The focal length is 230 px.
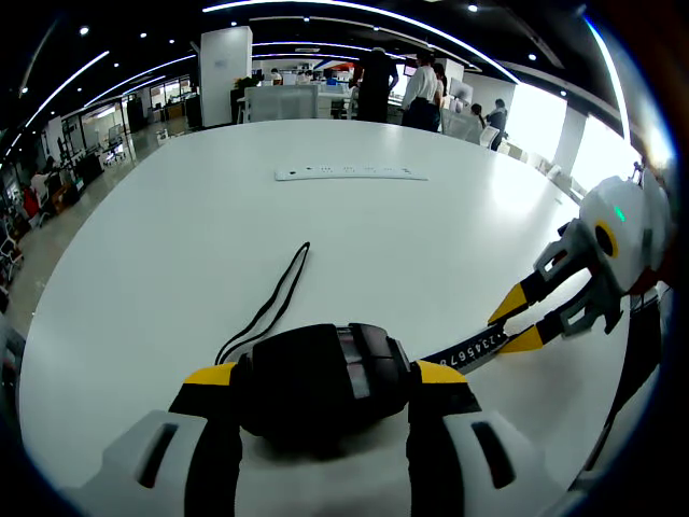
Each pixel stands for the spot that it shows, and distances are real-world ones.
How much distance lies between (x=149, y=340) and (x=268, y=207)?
0.712ft

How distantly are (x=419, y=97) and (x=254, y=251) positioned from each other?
8.503 ft

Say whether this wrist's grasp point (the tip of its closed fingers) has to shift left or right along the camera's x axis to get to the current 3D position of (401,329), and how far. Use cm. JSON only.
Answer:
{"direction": "right", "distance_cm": 5.3}

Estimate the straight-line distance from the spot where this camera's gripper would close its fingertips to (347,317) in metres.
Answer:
0.068

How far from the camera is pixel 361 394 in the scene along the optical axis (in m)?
0.067

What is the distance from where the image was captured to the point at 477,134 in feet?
3.895

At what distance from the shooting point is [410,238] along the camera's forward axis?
10.38 inches

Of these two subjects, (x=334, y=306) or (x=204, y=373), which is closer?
(x=204, y=373)

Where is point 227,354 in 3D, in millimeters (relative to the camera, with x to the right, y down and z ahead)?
(-76, 68, 142)

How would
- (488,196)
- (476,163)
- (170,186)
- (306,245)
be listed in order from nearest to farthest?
(306,245), (170,186), (488,196), (476,163)

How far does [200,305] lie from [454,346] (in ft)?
0.716

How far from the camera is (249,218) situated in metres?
0.268

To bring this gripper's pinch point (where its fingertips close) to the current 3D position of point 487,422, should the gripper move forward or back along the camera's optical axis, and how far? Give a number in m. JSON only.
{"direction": "back", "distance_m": 0.068}

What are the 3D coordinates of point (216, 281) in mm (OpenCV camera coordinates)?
(-109, 20, 195)

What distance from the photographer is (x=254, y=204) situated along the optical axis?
11.47 inches

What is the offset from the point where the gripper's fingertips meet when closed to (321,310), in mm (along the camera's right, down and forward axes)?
(-13, -17, 69)

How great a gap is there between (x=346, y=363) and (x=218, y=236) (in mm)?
226

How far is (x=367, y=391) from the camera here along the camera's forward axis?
2.70 inches

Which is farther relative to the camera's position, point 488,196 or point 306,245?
point 488,196

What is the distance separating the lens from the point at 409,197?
0.342m

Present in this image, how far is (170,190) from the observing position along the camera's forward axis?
324 mm

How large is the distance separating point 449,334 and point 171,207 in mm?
397

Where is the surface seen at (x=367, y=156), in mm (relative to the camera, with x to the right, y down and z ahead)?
(78, -231, 466)

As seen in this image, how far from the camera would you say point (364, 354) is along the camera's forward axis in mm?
78

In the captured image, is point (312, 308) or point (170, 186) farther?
point (170, 186)

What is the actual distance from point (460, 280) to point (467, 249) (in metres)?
0.067

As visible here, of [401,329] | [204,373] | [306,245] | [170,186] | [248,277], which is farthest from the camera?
[170,186]
